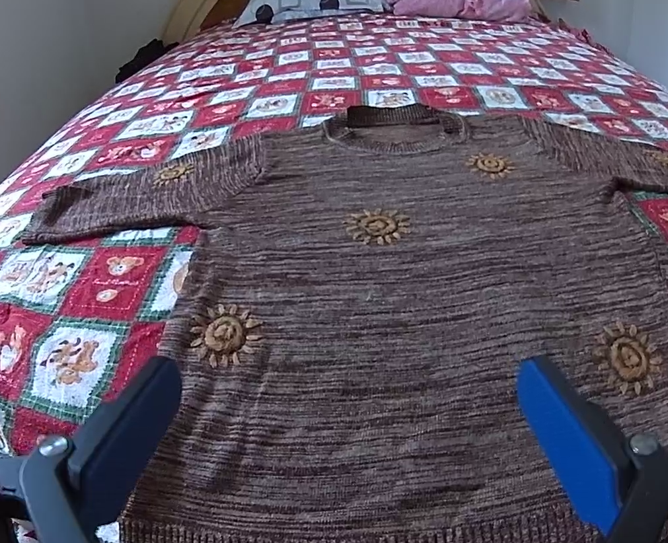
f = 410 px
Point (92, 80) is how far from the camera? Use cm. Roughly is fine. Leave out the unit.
167
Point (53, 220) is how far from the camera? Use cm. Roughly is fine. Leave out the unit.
41
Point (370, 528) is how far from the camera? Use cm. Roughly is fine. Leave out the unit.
18
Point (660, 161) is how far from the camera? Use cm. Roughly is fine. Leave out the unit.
39
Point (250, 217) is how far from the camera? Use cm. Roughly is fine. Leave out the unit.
38
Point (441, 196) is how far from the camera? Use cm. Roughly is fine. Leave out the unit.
38
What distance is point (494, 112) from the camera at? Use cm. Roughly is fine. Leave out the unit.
55
